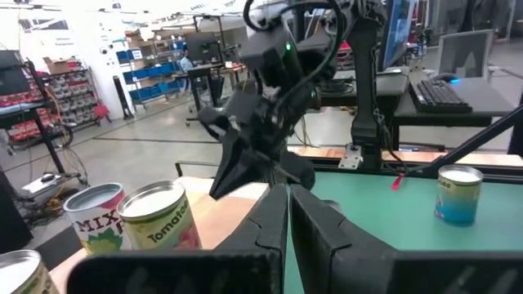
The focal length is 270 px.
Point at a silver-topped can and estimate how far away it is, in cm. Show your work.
Position in the image: (460, 179)
Opposite edges: (451, 222), (462, 165)
Apparent size = √((462 - 451)² + (222 - 165)²) = 58 px
Physical size ≈ 11.4 cm
Distance from the camera = focal length · physical size / apparent size = 270 · 11.4 / 58 = 53.1 cm
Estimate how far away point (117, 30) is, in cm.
538.8
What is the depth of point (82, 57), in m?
5.123
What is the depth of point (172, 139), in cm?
408.8
